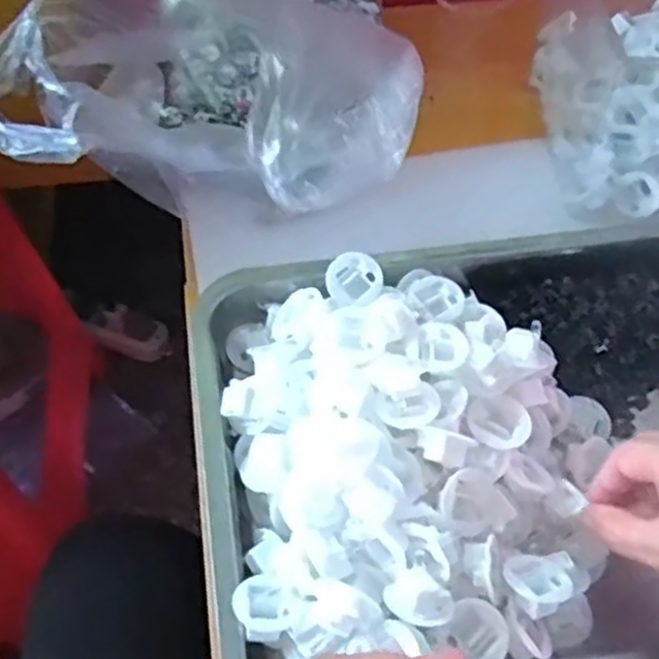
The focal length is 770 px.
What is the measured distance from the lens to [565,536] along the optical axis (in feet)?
1.478

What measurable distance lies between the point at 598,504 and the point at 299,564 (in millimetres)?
165

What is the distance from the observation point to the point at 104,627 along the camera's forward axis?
1.511 feet

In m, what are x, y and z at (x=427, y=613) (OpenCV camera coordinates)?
(0.047, 0.137, 0.379)

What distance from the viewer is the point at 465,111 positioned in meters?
0.697

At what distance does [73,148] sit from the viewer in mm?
469

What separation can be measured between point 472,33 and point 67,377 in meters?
0.623

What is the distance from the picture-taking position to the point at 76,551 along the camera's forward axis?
472mm

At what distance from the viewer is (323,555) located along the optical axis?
38.7cm

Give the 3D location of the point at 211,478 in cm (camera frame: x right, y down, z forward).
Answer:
(-6.6, 8.3, 43.0)

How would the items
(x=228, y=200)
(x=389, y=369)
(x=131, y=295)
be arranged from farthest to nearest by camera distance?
1. (x=131, y=295)
2. (x=228, y=200)
3. (x=389, y=369)

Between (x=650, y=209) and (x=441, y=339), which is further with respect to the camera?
(x=650, y=209)

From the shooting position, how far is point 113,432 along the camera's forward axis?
111.8 cm

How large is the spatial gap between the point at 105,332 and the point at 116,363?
0.175ft

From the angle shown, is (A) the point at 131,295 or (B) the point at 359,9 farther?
(A) the point at 131,295

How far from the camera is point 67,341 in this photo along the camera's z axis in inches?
38.30

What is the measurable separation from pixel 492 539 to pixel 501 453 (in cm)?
4.8

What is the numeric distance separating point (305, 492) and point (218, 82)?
0.346 metres

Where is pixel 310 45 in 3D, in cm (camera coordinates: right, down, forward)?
(-1.4, -20.4, 55.2)

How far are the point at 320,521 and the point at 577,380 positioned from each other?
205 mm

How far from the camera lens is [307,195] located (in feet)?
1.591

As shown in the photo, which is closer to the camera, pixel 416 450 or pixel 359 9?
pixel 416 450

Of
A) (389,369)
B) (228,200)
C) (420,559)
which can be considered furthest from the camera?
(228,200)
